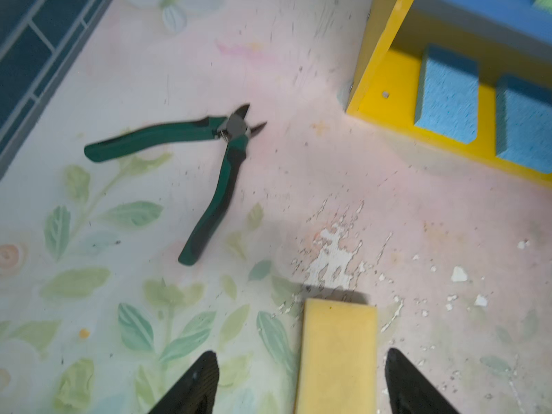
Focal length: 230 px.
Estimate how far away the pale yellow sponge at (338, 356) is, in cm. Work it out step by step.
Physical size ≈ 7.1 cm
Edges: (301, 356), (375, 357)
Size in the image = √((375 − 301)² + (357 − 356)²) = 74 px
Distance = focal length × physical size ÷ size in the image = 230 × 7.1 ÷ 74 = 22.1 cm
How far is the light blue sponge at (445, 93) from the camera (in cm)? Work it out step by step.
Physical size ≈ 8.0 cm
Edges: (418, 90), (478, 97)
Size in the image = √((478 − 418)² + (97 − 90)²) = 60 px
Distance = focal length × physical size ÷ size in the image = 230 × 8.0 ÷ 60 = 30.7 cm
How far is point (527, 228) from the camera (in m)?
0.30
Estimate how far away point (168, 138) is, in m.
0.25
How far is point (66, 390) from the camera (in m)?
0.20
